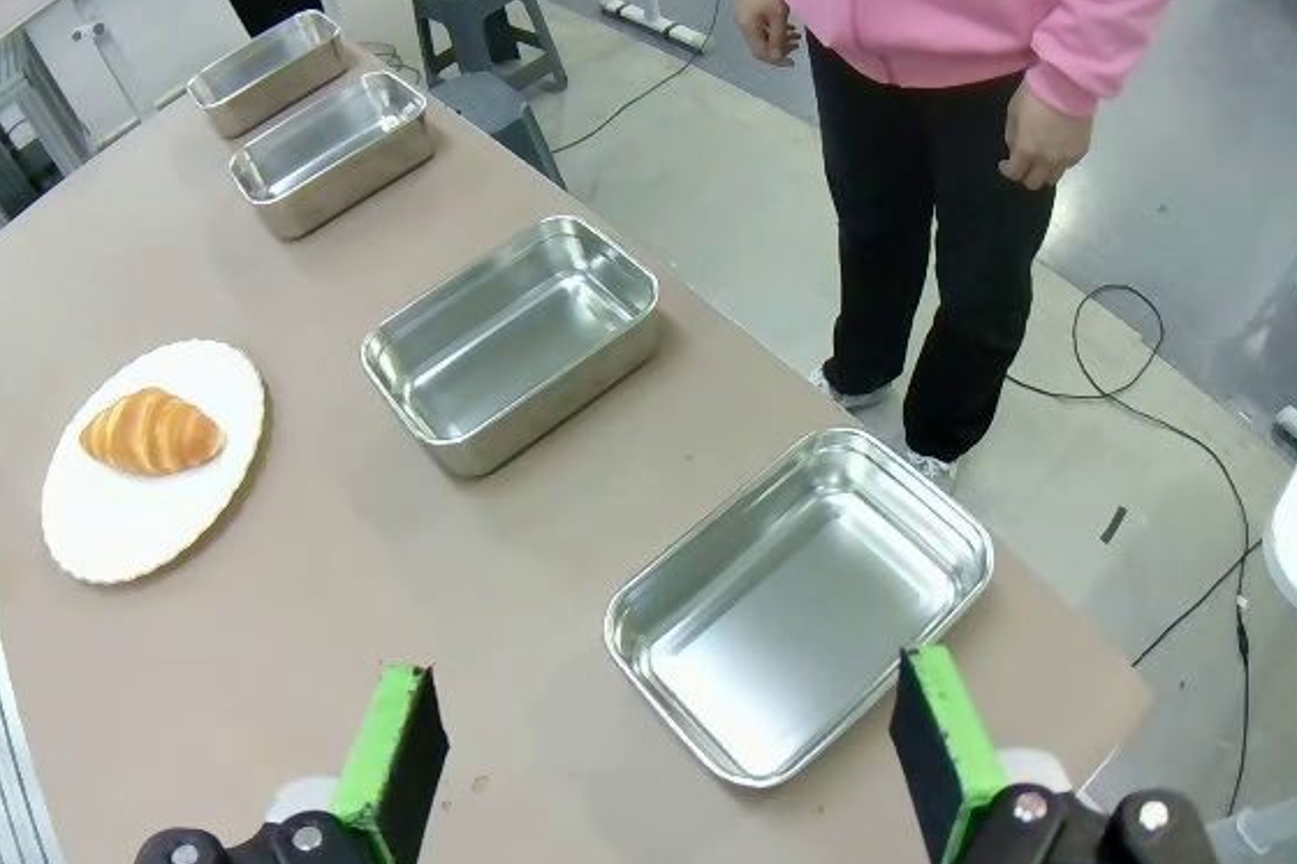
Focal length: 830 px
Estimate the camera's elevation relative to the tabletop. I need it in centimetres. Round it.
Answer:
Approx. 44 cm.
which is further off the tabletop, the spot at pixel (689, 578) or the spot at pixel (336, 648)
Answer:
The spot at pixel (689, 578).
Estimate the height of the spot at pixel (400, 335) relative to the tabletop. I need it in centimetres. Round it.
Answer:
Approx. 4 cm.
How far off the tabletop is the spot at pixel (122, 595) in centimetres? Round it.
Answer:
Approx. 0 cm.
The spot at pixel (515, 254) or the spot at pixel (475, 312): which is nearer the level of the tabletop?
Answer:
The spot at pixel (475, 312).
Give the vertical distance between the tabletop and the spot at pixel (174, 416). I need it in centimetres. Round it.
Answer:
Approx. 3 cm.
